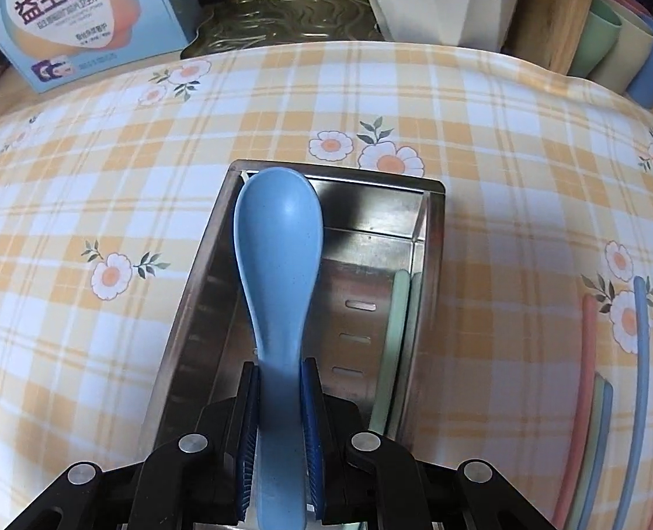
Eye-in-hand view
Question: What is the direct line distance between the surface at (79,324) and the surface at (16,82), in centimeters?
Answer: roughly 60.6 centimeters

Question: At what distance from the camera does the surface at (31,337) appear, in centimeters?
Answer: roughly 16.9 centimeters

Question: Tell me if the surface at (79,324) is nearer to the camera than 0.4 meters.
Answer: yes

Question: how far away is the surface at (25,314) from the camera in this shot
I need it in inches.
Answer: roughly 7.0 inches

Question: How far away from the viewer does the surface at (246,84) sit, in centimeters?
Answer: roughly 24.5 centimeters

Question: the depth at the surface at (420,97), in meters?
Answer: roughly 0.224 meters

